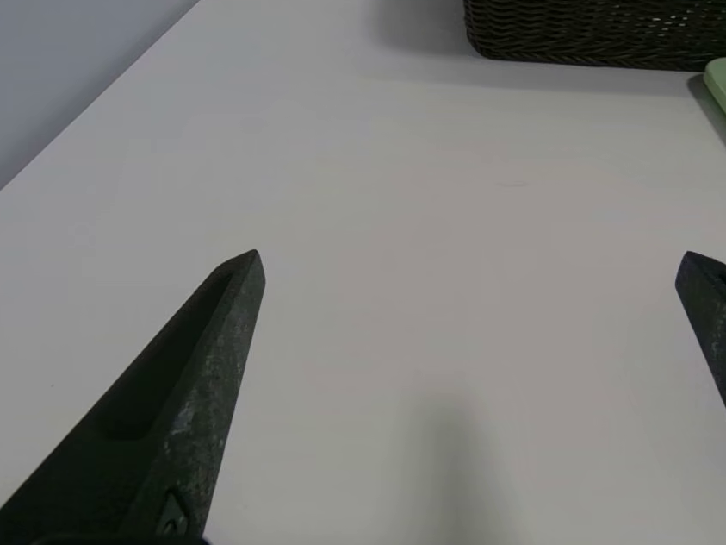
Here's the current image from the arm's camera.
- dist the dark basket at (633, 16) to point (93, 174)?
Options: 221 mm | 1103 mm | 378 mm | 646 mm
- 378 mm
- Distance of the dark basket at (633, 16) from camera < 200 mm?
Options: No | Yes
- No
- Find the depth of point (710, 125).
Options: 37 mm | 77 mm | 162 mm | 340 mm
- 340 mm
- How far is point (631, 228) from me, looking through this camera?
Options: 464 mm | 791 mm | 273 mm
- 273 mm
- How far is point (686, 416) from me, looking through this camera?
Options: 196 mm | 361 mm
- 196 mm
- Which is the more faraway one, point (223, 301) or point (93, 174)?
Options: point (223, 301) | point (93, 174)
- point (93, 174)
